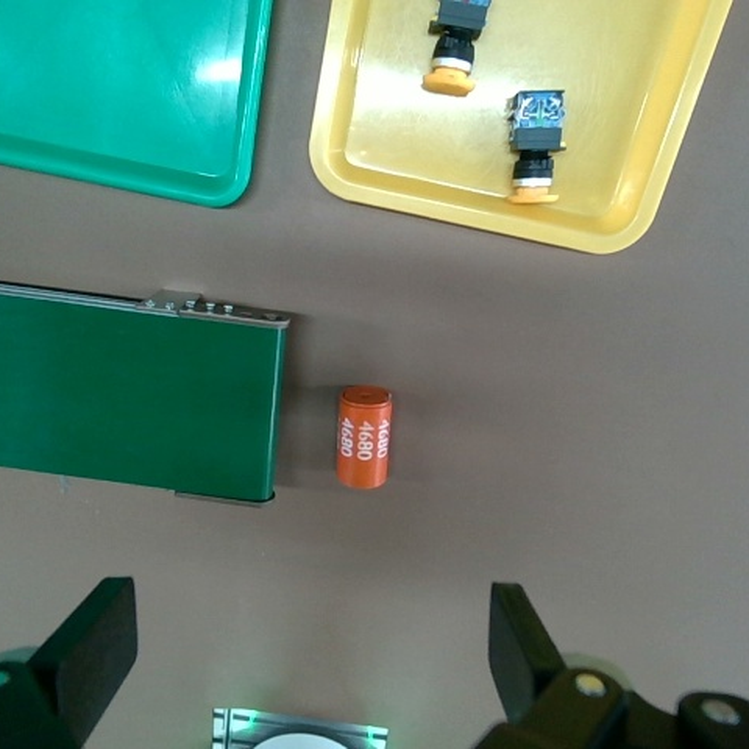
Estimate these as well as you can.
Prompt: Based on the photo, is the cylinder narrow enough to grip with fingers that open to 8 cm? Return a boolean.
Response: true

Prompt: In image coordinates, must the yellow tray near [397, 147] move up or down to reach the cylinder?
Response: down

